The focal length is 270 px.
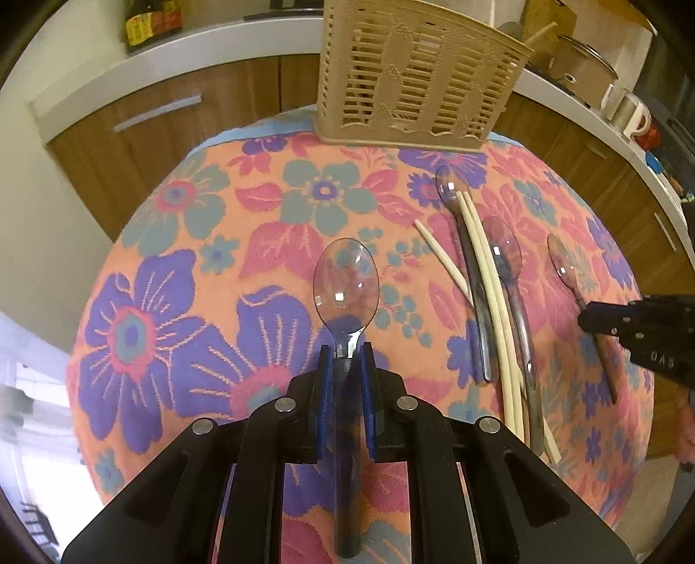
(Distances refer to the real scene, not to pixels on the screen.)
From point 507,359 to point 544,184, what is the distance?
260 millimetres

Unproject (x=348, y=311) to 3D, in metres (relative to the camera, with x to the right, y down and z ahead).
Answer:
(0.001, 0.012, 0.139)

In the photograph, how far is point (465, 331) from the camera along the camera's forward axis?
0.15 metres

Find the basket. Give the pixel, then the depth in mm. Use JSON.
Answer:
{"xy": [417, 83], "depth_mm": 166}

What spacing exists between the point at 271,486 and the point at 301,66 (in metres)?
0.39

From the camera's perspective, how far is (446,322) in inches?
5.84

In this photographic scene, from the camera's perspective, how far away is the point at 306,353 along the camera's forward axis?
13.1 cm

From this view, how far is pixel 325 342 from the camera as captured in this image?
135 mm

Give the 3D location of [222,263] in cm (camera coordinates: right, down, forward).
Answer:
(-7.5, -1.5, 14.8)

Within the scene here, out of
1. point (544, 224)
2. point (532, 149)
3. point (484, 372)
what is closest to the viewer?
point (484, 372)

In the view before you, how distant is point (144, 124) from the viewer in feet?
0.79

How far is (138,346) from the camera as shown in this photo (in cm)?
11.7

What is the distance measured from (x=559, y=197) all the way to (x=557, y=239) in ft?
0.33

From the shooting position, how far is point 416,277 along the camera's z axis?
16.0 centimetres

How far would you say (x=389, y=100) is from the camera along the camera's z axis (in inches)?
7.13

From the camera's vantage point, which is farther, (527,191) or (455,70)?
(527,191)

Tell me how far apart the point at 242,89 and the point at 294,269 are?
294mm

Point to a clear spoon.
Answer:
[346, 282]

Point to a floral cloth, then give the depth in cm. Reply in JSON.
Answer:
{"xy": [183, 269], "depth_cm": 14.2}

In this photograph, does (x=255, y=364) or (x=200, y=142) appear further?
(x=200, y=142)

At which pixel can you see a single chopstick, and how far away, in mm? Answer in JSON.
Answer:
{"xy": [441, 256], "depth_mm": 166}
